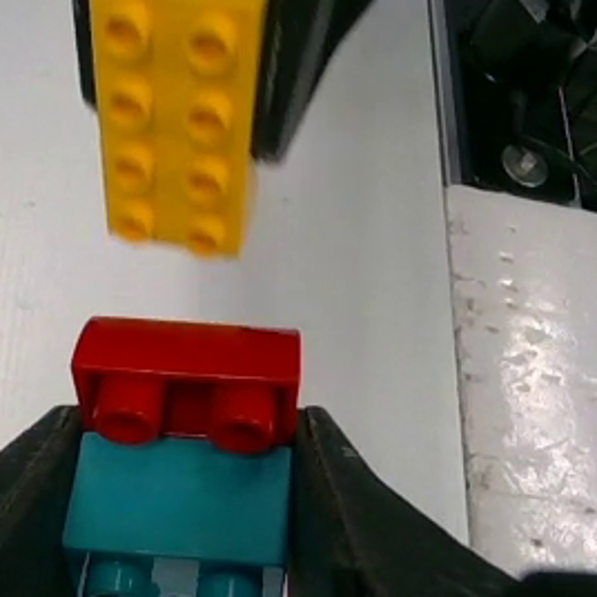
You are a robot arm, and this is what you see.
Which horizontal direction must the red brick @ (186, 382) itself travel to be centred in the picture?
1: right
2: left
1: right
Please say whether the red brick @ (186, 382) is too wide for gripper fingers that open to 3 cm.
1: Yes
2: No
2: No
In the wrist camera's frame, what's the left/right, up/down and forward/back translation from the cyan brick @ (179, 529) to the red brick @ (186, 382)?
Right 0.1 cm, up 2.0 cm, forward 0.2 cm
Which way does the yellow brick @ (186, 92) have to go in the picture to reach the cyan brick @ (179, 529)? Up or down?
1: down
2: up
1: down
